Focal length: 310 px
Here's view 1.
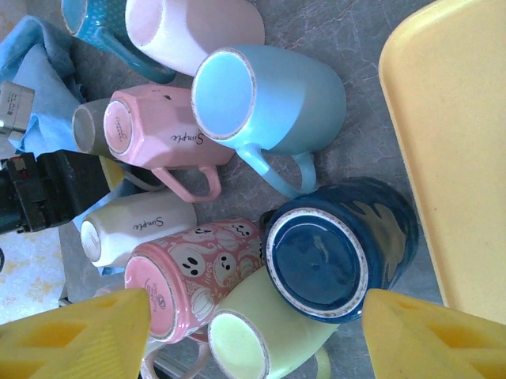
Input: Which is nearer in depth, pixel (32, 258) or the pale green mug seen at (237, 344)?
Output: The pale green mug seen at (237, 344).
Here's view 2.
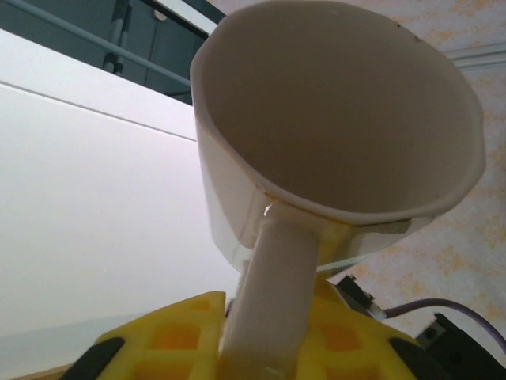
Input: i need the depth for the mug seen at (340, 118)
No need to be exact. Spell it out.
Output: Thirteen centimetres.
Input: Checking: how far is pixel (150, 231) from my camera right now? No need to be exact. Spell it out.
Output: One hundred sixty-six centimetres.
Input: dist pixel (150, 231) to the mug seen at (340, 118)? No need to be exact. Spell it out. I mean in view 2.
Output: One hundred sixty-seven centimetres.
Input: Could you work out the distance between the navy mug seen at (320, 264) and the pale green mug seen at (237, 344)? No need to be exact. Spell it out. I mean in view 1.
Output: Nine centimetres.
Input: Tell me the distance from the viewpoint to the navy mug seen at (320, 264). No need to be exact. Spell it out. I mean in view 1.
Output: Nineteen centimetres.
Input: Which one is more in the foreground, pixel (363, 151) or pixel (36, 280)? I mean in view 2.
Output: Pixel (363, 151).
